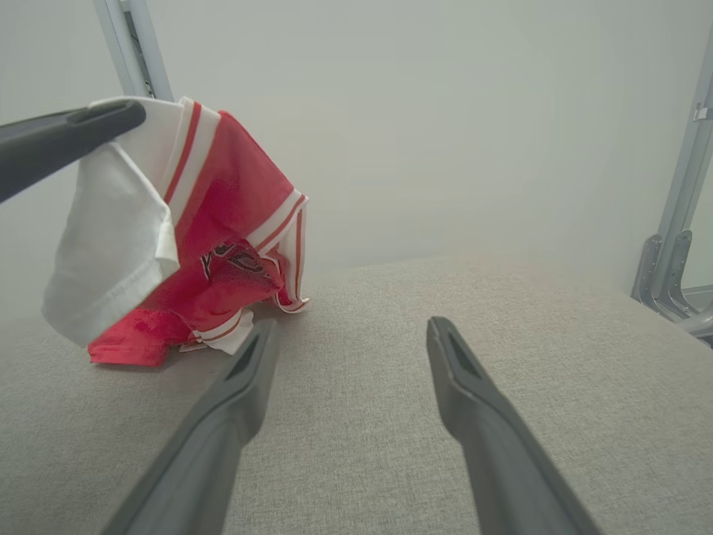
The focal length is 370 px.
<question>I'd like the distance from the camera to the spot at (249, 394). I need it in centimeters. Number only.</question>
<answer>7.9</answer>
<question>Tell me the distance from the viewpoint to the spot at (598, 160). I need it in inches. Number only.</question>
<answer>28.8</answer>
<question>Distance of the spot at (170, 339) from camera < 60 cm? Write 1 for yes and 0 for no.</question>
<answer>1</answer>
